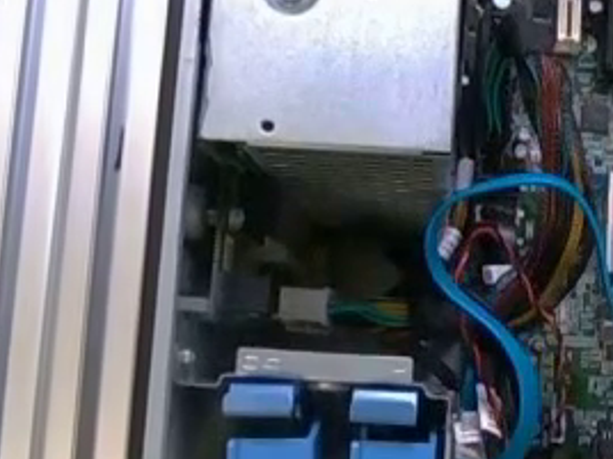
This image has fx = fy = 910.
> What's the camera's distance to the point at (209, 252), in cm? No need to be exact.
It's 25 cm away.
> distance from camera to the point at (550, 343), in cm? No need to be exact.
I'd say 35 cm.
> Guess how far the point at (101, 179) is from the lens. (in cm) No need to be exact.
That's 40 cm.
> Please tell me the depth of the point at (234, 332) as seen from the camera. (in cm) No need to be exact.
Somewhere near 25 cm.
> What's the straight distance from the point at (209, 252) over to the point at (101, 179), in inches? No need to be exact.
Looks like 6 in.
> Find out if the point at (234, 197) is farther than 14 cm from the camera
yes
